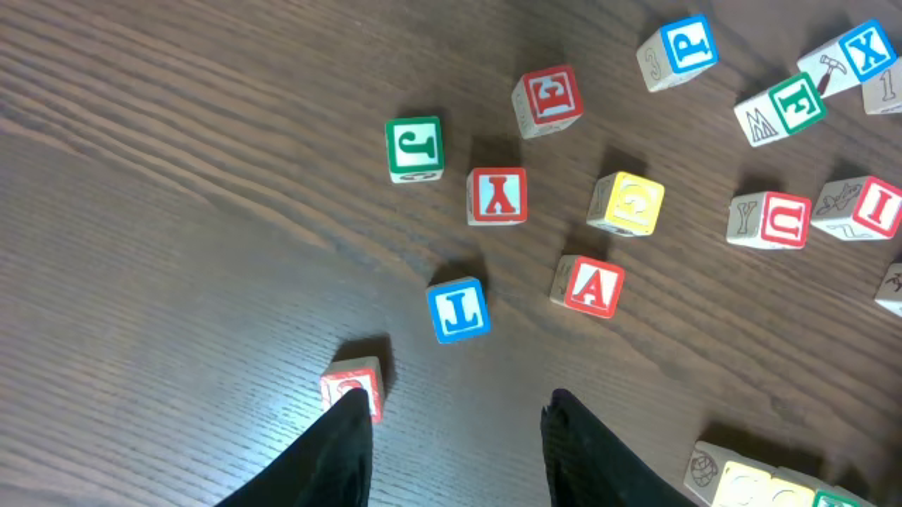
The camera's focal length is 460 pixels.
1. In the photo, is the green-lettered block near (412, 133) further right or further left than the yellow block near (637, 195)?
Left
2. Is a 30 centimetres forward movement of the gripper going to undershoot the green-lettered block near (412, 133) with the fingertips?
No
